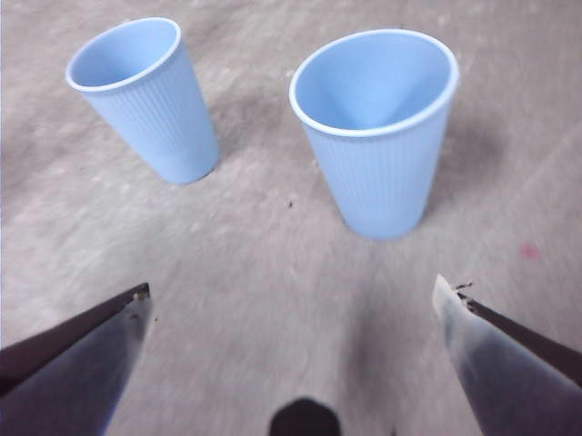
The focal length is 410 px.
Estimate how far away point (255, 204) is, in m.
0.32
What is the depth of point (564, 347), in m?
0.09
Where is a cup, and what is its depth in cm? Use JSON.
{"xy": [160, 113], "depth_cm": 28.1}
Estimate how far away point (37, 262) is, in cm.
32.7
